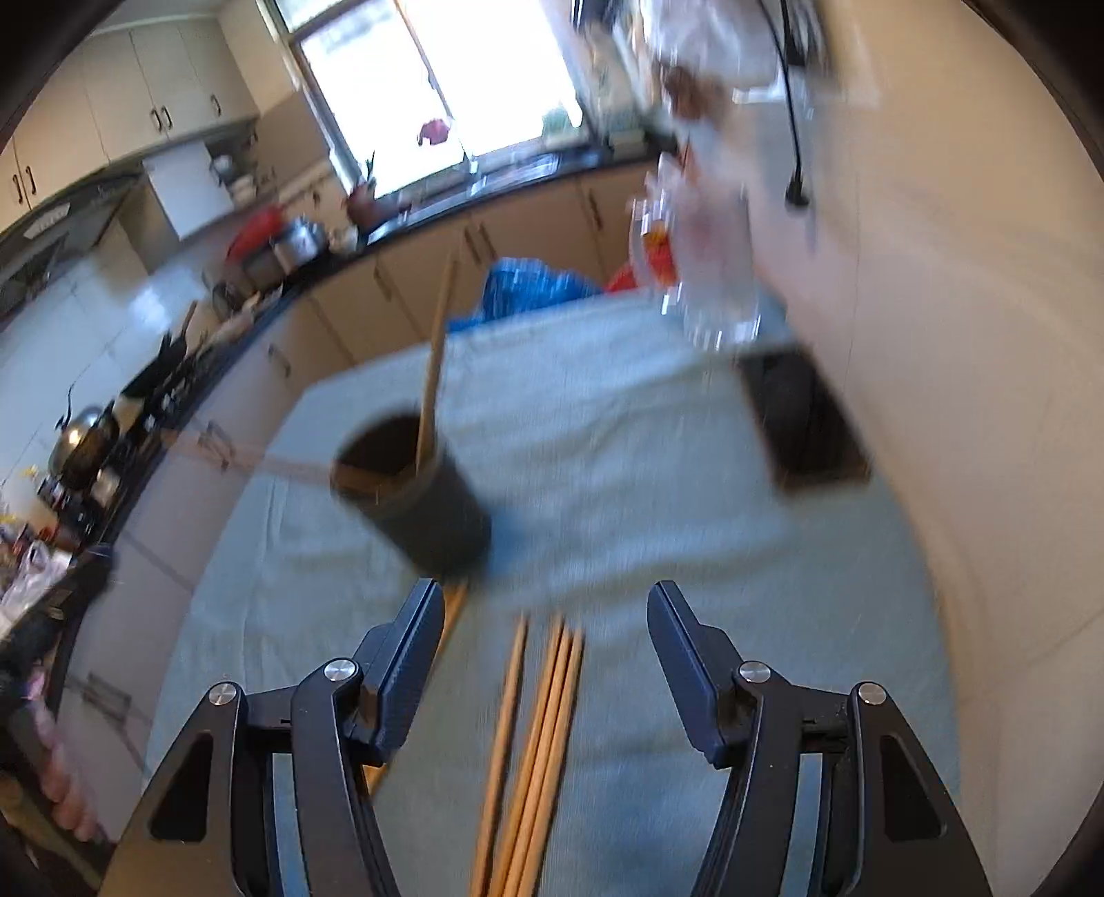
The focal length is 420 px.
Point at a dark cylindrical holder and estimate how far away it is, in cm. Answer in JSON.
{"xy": [427, 512], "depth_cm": 25.2}
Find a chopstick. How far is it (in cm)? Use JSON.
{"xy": [496, 777], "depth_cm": 19.2}
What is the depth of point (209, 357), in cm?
111.0
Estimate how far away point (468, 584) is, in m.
0.290
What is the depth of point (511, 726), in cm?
21.4
